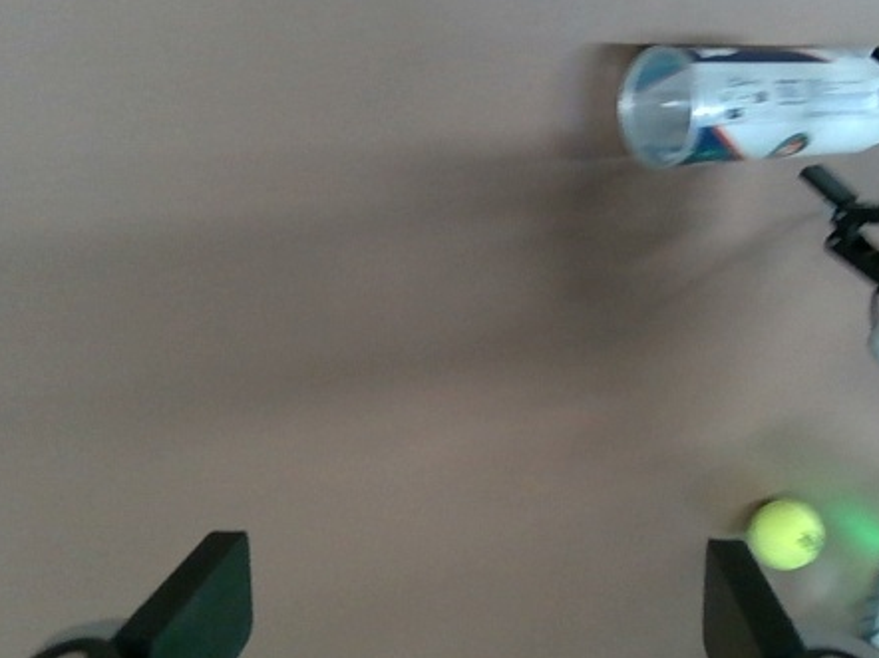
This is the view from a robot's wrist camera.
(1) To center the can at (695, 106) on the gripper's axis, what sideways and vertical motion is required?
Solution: Right: 10.9 centimeters, up: 14.4 centimeters.
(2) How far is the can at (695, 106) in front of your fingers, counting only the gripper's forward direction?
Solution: 30.5 centimeters.
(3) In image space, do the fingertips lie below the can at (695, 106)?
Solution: Yes.
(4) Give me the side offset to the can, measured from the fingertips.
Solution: Right: 10.9 centimeters.
